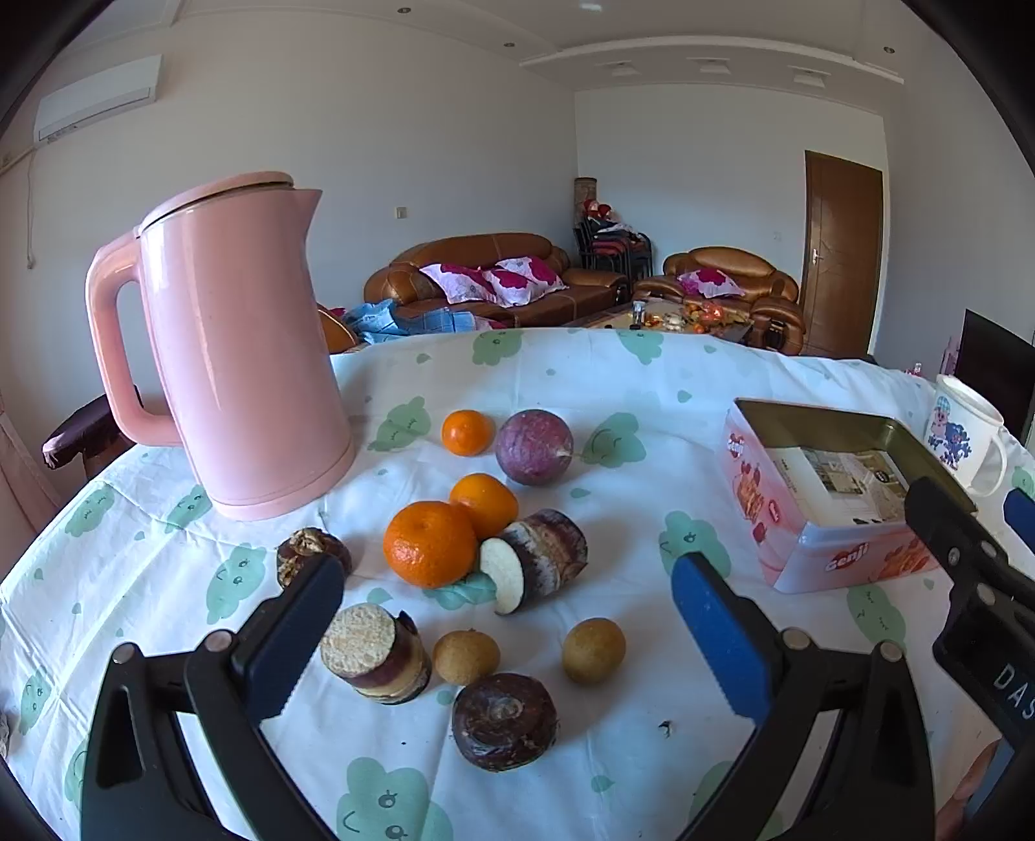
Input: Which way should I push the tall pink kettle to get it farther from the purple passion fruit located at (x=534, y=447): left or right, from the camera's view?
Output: Left
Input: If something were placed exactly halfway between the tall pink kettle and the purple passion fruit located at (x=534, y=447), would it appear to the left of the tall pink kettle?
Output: No
